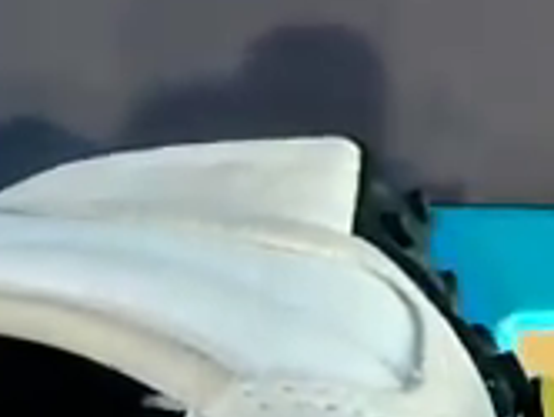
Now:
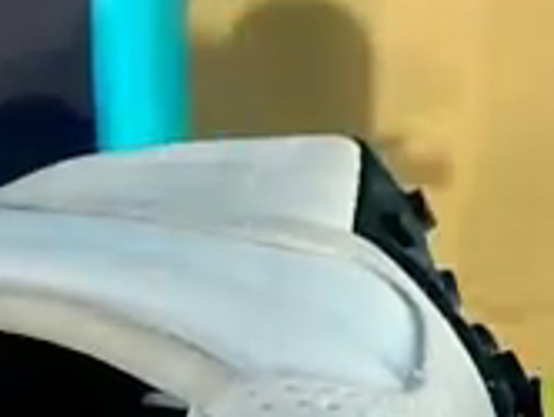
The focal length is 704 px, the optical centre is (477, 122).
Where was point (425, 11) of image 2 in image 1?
out of view
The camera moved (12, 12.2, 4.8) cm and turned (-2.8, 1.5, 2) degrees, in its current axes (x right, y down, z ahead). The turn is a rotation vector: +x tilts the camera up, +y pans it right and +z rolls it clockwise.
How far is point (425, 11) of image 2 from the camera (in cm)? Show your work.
Same point in image 1: out of view, so can't triangulate
Estimated depth: about 35.1 cm
